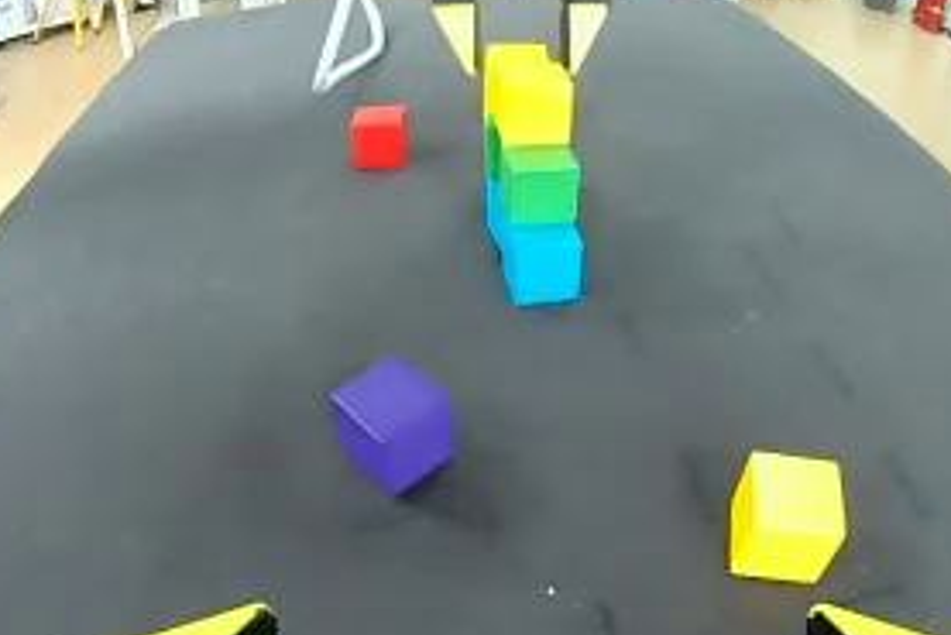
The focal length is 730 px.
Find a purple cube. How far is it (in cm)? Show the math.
Pixel: (396, 413)
Opposite edges: (366, 375), (430, 472)
Size in the image = sqrt((430 - 366)**2 + (472 - 375)**2) = 116 px
Actual size ~ 3.9 cm
Depth = focal length * actual size / size in the image = 730 * 3.9 / 116 = 24.5 cm
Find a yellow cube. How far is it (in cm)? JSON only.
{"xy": [787, 509], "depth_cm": 20.8}
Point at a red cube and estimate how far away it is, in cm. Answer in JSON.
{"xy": [382, 128], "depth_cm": 40.1}
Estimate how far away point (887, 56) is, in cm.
301.3
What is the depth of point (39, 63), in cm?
281.6
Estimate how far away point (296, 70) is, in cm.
54.0
